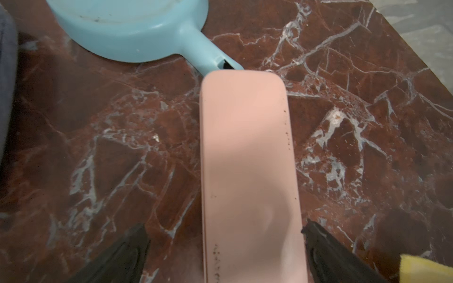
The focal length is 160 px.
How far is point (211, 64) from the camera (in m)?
0.149
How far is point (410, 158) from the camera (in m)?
0.181
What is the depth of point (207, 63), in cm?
15.0
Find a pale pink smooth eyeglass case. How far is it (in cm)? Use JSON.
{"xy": [253, 245], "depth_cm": 10.4}
